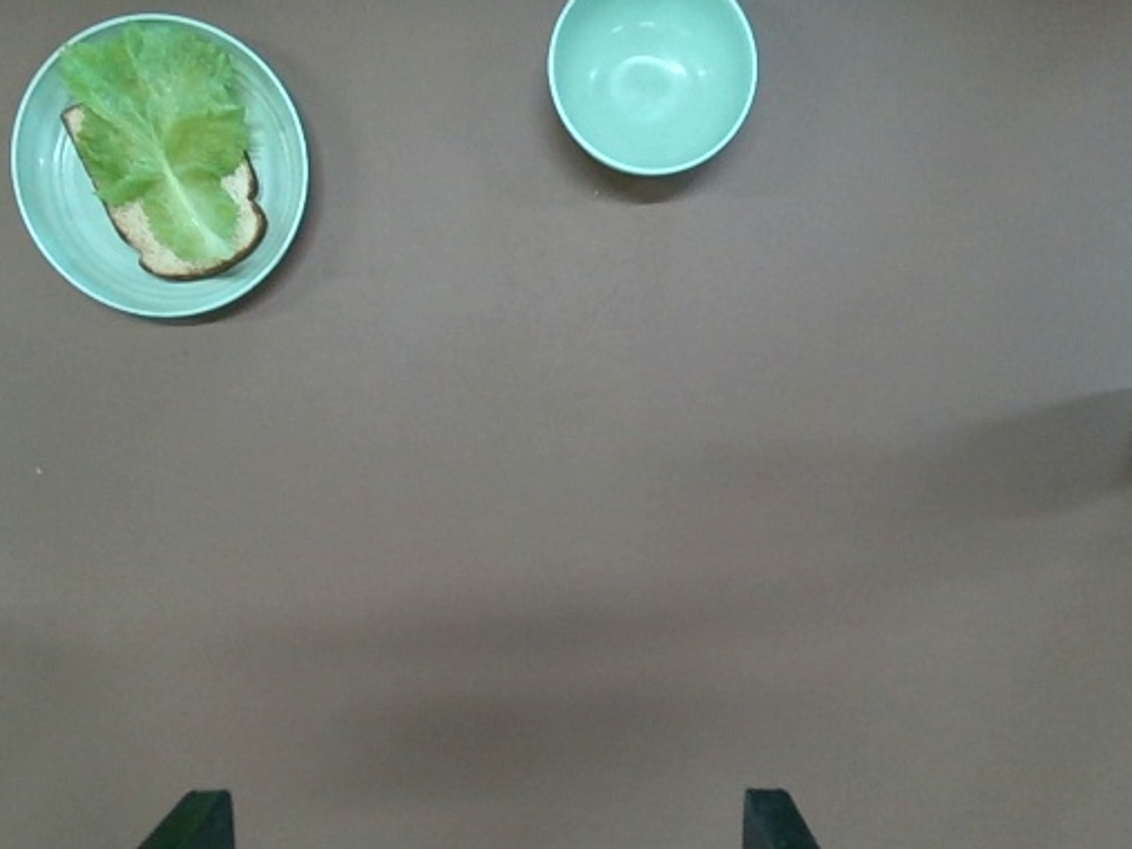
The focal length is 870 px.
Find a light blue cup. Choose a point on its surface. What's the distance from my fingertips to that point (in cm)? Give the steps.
Where the fingertips would meet: pixel (490, 808), depth: about 16.4 cm
Light blue cup: pixel (655, 45), depth: about 58.7 cm
Ahead = object depth - fingertip depth = 58.7 - 16.4 = 42.3 cm
Right of the fingertips: about 8.5 cm
Down from the fingertips: about -35.9 cm
Straight-line distance = sqrt(ahead^2 + right^2 + down^2) = sqrt(42.3^2 + 8.5^2 + (-35.9)^2) = 56.1 cm
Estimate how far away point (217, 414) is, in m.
0.622
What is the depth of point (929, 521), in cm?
64.0
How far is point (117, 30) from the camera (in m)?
0.570
